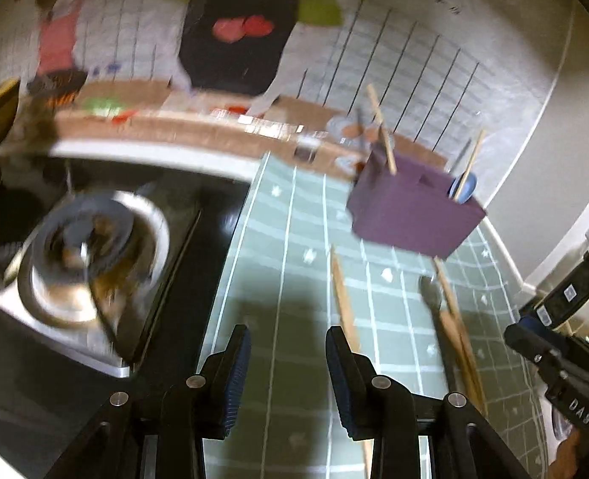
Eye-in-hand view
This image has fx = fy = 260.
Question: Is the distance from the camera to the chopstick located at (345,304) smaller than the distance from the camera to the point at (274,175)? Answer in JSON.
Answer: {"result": true}

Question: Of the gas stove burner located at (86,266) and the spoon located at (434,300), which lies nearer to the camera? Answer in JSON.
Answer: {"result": "gas stove burner"}

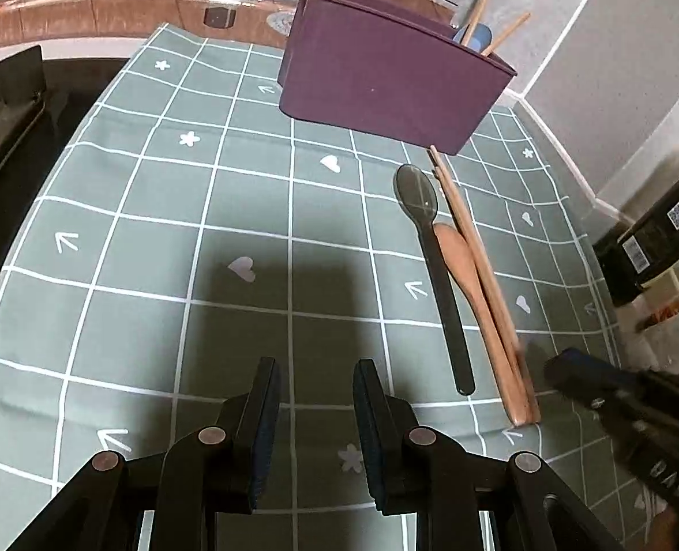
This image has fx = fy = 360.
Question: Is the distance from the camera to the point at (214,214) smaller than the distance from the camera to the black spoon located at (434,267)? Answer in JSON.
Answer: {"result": true}

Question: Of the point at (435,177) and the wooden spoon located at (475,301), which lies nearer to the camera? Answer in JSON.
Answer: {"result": "wooden spoon located at (475,301)"}

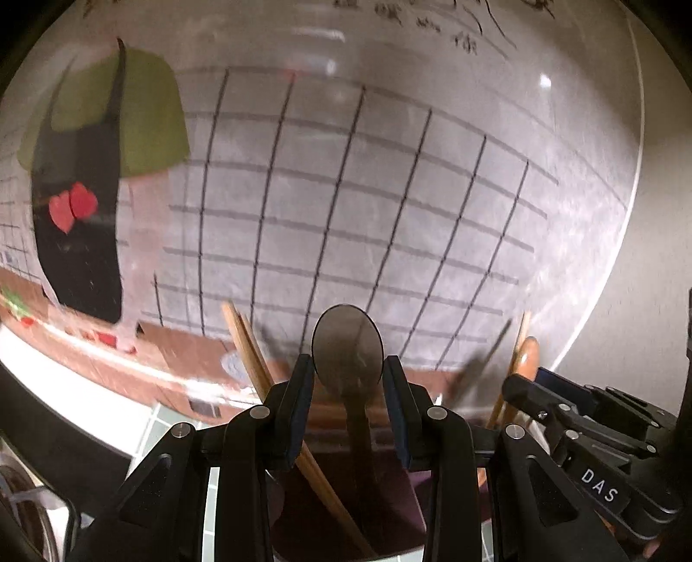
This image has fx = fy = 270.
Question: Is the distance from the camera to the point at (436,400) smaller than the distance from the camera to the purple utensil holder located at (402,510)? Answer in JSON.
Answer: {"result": false}

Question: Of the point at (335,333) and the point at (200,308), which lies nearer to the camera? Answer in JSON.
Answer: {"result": "point at (335,333)"}

